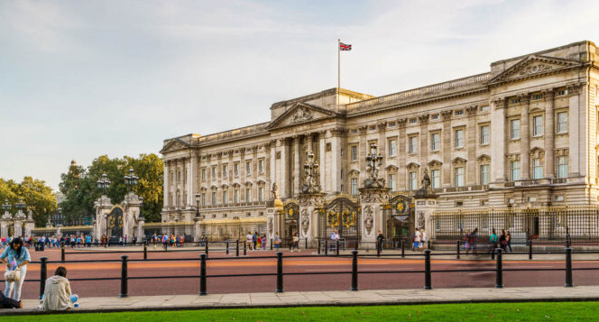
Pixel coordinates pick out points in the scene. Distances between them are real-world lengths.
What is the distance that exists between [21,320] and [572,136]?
52323mm

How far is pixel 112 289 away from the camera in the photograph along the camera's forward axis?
1665cm

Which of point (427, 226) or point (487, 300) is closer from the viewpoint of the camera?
point (487, 300)

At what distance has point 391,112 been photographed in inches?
2900

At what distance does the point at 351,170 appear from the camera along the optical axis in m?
78.4

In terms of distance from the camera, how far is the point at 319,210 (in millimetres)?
40622

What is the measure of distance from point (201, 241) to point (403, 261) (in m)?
29.1

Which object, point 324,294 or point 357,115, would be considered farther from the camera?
point 357,115

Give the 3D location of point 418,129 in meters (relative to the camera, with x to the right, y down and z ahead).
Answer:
(12.42, -3.30, 70.83)

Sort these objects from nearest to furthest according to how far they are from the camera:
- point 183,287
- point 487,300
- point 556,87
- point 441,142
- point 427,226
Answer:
point 487,300 < point 183,287 < point 427,226 < point 556,87 < point 441,142

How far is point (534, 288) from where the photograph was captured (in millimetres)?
15120

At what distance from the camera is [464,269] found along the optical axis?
20124 millimetres

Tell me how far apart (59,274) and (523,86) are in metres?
53.4

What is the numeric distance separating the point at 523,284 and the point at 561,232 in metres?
26.8

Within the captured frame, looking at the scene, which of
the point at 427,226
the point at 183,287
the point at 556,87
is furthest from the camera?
the point at 556,87

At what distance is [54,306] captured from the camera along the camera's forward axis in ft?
38.9

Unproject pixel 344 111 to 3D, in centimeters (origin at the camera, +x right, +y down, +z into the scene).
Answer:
(522, -579, 7901)

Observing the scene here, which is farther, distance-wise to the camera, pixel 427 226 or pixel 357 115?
pixel 357 115

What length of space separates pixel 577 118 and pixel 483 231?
17.9 meters

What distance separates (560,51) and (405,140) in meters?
20.2

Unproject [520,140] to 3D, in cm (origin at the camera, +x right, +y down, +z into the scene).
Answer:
(1949, -183, 5947)

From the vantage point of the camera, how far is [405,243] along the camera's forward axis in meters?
36.4

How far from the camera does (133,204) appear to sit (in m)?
59.4
